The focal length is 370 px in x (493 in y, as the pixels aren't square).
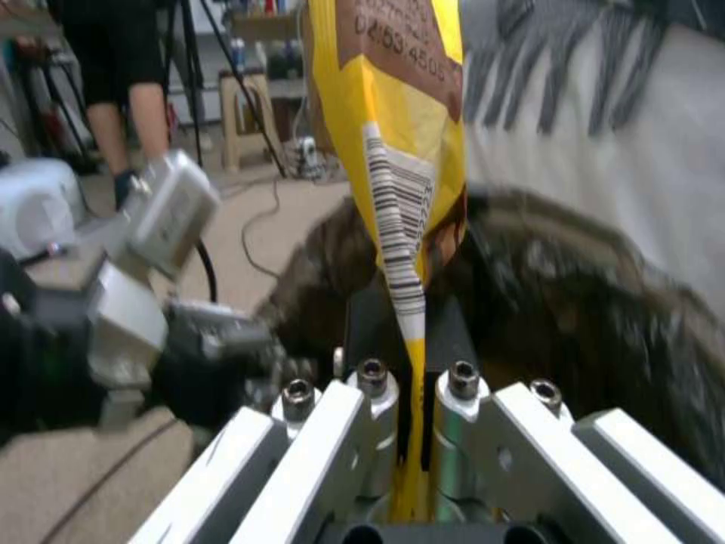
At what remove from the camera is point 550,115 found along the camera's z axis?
0.39m

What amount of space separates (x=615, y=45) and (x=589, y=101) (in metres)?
0.04

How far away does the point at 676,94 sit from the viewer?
286 millimetres

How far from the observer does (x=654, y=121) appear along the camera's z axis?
30.1cm

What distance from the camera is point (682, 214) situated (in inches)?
11.45

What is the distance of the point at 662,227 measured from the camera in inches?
12.04

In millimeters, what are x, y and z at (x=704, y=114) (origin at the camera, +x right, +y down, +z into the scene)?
(255, -88, 270)

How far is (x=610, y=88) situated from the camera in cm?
33.1

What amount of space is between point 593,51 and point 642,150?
0.289 feet

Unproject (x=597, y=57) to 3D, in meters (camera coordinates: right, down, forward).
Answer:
(0.221, -0.152, 0.341)

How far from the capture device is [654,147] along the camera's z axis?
30.3 centimetres

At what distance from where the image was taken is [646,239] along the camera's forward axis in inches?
12.54

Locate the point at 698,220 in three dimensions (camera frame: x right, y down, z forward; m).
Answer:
(0.260, -0.030, 0.281)

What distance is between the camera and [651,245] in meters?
0.32
